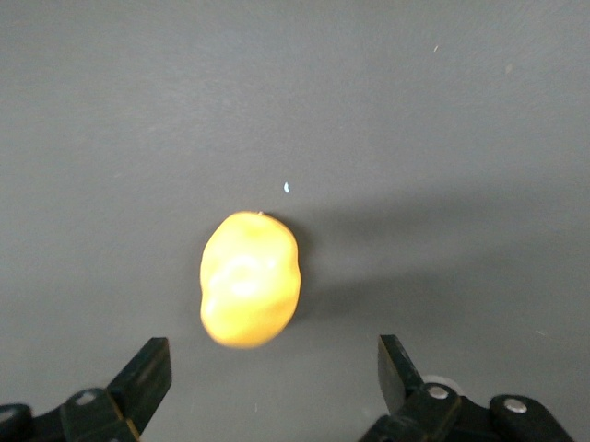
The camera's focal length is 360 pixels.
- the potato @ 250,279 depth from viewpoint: 23cm.
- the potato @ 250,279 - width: 7cm.
